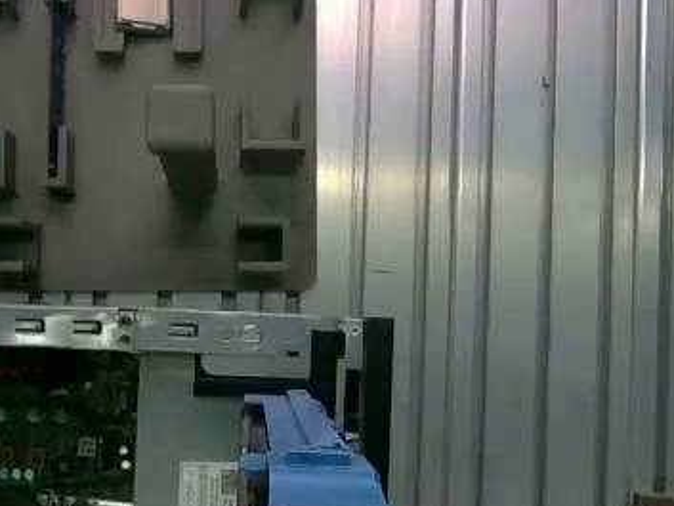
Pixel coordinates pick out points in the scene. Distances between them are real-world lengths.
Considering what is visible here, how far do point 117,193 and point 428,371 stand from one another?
0.731 ft

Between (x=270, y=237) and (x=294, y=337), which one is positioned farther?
(x=270, y=237)

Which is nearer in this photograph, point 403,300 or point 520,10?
point 403,300

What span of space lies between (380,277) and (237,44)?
0.170 m

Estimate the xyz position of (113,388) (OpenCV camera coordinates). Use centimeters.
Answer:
(-13.2, 8.0, 43.4)

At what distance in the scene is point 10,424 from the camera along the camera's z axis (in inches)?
16.65

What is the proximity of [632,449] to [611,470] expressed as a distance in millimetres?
19

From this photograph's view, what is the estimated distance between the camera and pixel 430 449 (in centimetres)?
47.7

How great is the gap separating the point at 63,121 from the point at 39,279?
98 millimetres

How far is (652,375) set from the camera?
50.2cm

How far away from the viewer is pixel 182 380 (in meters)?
0.303

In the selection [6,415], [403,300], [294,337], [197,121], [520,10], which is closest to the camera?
[294,337]

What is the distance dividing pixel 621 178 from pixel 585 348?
112mm

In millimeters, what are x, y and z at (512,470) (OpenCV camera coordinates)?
(110, 137, 483)

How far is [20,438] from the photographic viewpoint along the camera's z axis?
42.3 centimetres

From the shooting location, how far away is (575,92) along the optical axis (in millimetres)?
514

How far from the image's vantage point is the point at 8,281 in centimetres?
44.5

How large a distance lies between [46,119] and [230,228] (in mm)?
130

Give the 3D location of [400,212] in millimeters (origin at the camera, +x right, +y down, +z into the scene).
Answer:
(39, -25, 489)

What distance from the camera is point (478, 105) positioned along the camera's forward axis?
504 millimetres

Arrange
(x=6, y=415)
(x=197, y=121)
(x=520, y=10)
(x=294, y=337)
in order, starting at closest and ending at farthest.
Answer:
(x=294, y=337) < (x=197, y=121) < (x=6, y=415) < (x=520, y=10)

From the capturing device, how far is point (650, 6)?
52.8 cm

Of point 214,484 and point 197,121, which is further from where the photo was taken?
point 197,121
